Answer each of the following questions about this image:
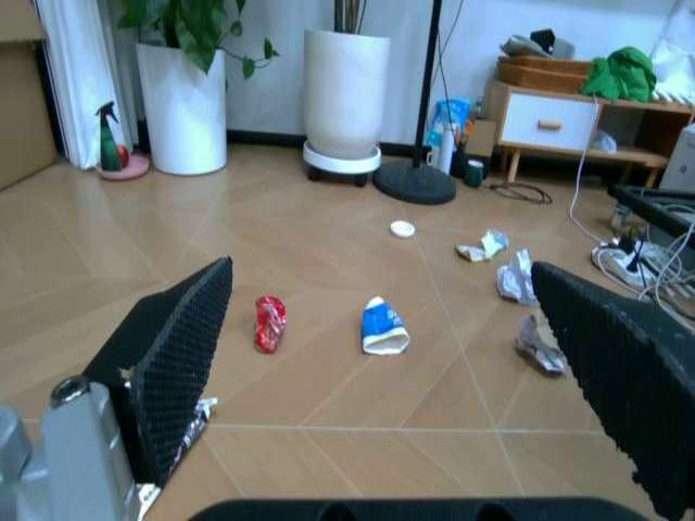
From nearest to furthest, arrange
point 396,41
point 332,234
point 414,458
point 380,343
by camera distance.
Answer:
point 414,458, point 380,343, point 332,234, point 396,41

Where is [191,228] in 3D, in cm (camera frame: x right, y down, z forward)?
(-54.7, -8.9, 124.2)

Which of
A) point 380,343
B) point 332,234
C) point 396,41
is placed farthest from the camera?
point 396,41

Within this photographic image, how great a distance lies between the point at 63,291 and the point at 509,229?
5.161 ft

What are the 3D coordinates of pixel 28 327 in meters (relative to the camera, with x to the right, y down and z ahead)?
(-0.745, 0.117, 0.812)

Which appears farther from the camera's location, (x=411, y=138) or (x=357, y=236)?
(x=411, y=138)

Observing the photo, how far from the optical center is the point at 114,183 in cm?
146.9

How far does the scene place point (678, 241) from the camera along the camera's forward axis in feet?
4.220

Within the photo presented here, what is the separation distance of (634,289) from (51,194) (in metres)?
2.166

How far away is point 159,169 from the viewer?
64.24 inches

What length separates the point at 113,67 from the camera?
1.539 m

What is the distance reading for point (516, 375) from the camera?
84.4 cm

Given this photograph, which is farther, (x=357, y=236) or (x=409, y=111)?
(x=409, y=111)

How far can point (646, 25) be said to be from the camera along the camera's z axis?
199.5 centimetres

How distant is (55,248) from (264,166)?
93.5 cm

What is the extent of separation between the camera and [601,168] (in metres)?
2.199

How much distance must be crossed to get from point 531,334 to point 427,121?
1.432 m

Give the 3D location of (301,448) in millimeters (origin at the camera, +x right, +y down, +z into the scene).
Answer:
(-81, 263, 652)

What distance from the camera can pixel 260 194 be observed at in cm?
153.5

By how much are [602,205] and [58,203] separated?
2484 millimetres

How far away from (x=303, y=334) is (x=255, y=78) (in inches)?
58.10

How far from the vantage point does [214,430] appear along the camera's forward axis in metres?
0.664

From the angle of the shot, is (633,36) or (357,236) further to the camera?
(633,36)
